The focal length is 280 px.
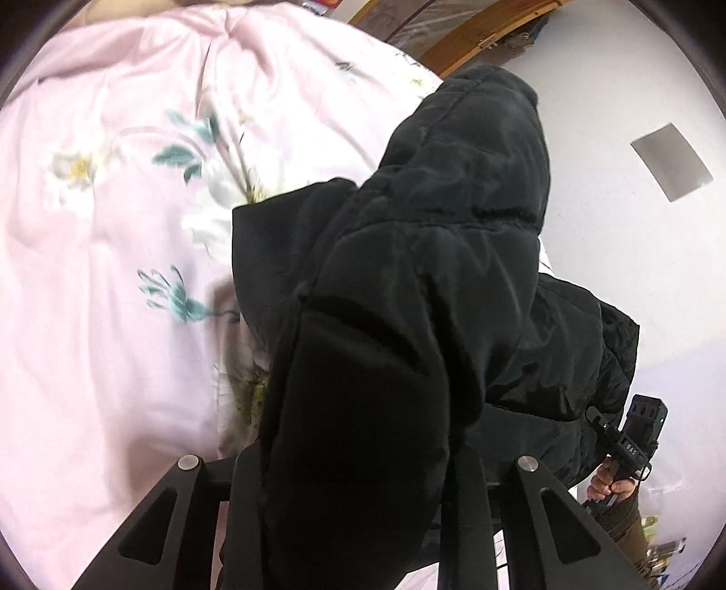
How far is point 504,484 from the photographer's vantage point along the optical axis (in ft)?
0.235

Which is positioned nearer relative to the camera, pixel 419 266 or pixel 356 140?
pixel 419 266

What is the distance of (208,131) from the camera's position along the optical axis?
19.3 cm

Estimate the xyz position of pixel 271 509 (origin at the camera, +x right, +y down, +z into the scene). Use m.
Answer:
(-0.023, 0.051, 0.058)

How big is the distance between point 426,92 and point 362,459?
95.8 centimetres

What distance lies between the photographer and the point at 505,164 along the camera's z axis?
9.4 centimetres

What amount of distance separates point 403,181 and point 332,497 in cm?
9.9

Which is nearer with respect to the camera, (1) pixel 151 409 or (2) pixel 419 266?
(2) pixel 419 266

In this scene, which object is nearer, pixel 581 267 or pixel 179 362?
pixel 179 362

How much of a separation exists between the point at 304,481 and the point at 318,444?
11mm

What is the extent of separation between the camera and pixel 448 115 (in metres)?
0.101

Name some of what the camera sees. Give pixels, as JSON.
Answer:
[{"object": "pale pink cover", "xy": [91, 282]}]

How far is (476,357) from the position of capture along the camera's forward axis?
0.076 meters

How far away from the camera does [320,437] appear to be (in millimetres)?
64

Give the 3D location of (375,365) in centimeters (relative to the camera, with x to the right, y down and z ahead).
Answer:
(0.4, 1.2, 6.8)

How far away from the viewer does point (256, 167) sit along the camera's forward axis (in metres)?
0.227

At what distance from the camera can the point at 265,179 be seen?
0.766ft

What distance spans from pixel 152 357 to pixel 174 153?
0.543ft
